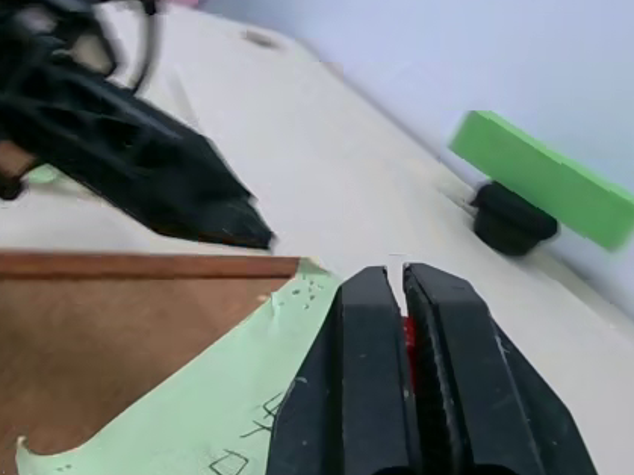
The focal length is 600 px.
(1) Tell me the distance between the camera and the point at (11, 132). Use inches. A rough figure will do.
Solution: 7
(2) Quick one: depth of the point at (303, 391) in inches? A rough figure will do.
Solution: 3
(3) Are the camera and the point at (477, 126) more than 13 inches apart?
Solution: yep
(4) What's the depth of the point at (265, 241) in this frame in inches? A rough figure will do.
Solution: 7
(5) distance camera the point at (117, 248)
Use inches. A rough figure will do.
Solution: 13
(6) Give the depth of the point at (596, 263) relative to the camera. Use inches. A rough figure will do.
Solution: 24
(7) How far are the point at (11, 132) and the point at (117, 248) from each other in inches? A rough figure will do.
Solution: 7
